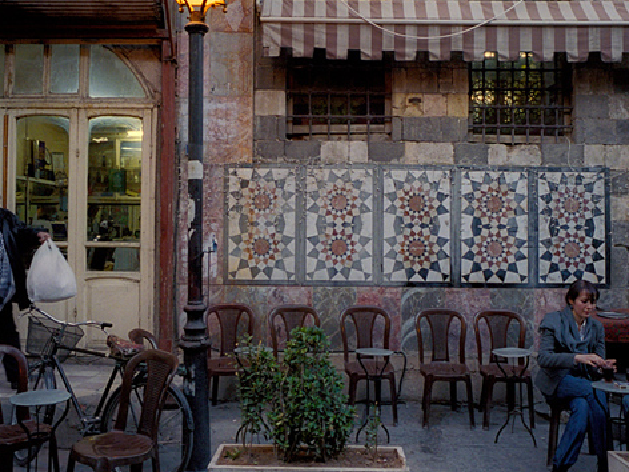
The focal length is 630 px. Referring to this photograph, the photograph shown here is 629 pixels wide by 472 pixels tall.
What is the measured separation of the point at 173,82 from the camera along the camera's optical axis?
7.03m

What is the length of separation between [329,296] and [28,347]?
3.24 metres

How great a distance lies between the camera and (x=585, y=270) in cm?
704

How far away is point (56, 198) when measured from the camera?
7318 mm

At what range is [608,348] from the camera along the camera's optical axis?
684 centimetres

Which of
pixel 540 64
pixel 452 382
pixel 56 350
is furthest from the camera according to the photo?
pixel 540 64

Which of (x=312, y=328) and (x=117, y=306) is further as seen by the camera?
(x=117, y=306)

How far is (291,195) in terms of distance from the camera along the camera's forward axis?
707cm

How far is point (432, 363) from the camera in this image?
6.29 m

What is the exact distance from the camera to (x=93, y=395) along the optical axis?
5580 millimetres

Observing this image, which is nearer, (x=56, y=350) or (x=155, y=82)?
(x=56, y=350)

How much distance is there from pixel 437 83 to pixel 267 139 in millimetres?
2052

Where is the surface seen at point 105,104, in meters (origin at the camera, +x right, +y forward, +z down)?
(-2.37, 7.14, -1.49)

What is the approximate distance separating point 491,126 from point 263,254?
3.00m

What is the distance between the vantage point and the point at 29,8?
673 cm

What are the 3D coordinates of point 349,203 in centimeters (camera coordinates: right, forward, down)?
(40, 707, -37)

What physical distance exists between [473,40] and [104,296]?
16.2ft

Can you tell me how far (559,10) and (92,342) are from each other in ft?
20.9

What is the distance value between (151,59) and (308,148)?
2.06 metres

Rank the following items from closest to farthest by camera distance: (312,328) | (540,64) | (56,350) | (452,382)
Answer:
1. (312,328)
2. (56,350)
3. (452,382)
4. (540,64)

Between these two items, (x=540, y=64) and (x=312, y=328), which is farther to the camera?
(x=540, y=64)

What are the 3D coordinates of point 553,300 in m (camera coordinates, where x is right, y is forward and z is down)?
(2.67, 7.04, 0.72)

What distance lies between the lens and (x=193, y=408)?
433cm
